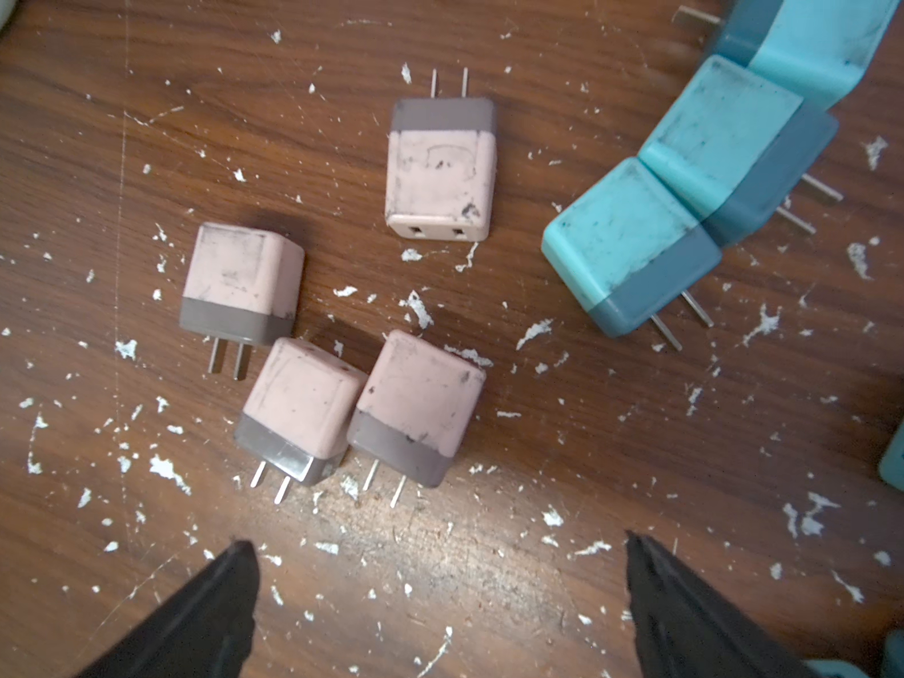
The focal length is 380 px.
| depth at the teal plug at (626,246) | 13.1 cm |
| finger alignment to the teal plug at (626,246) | 6.8 cm to the right, 5.7 cm up |
